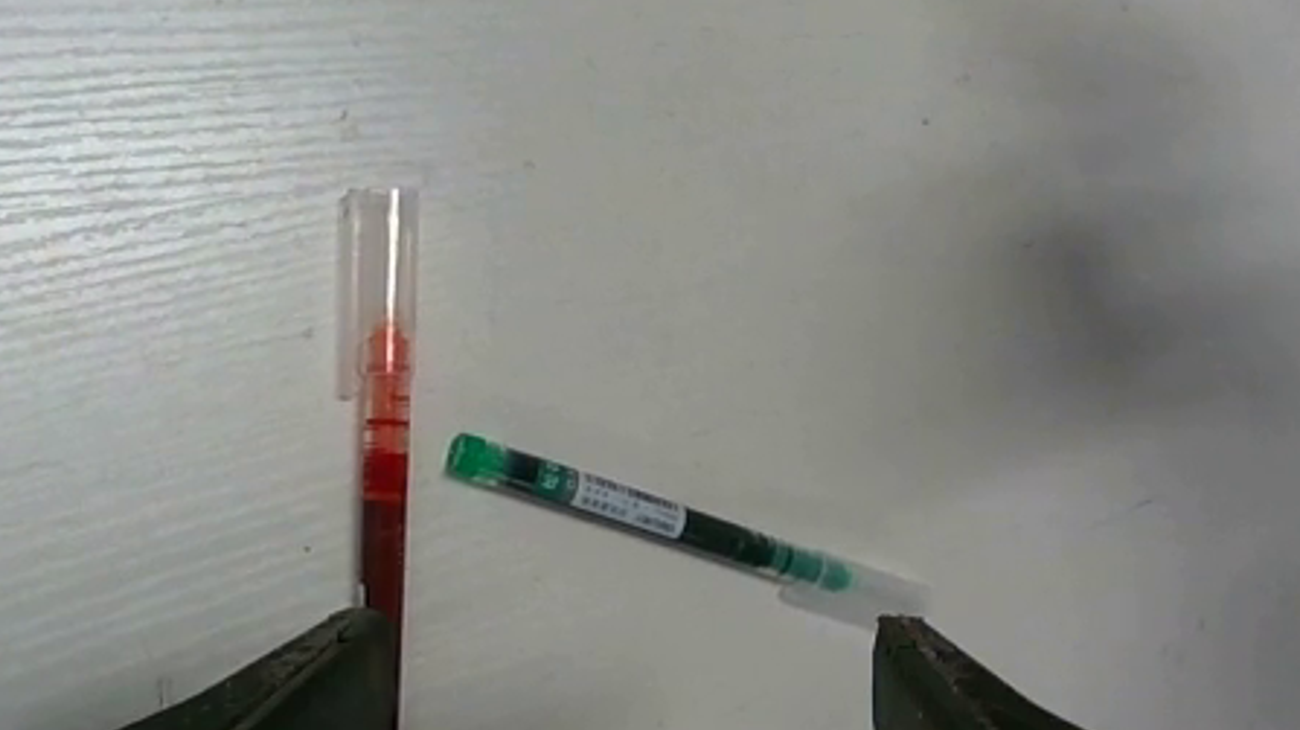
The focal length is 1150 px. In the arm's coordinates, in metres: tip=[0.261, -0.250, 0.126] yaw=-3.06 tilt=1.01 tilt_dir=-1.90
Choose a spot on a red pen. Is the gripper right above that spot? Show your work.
Red pen: at (376, 216)
Going straight down, the gripper lands at: (371, 592)
Error right in the image ≈ 0.001 m
Error up in the image ≈ 0.080 m
Image right, in the arm's axes = (cos(yaw), sin(yaw)) = (cos(-3.06), sin(-3.06)) = (-0.997, -0.082)
Image up, in the arm's axes = (-sin(yaw), cos(yaw)) = (0.082, -0.997)
Move = error right * image right + error up * image up = 0.001 * (-0.997, -0.082) + 0.080 * (0.082, -0.997) = (0.006, -0.080) m
Target = tip + move = (0.261, -0.250) + (0.006, -0.080) = (0.267, -0.330) m
Length of the move = sqrt(0.006^2 + (-0.080)^2) = 0.080 m
Lined up (within 0.02 m)? 0.080 >= 0.02, so no
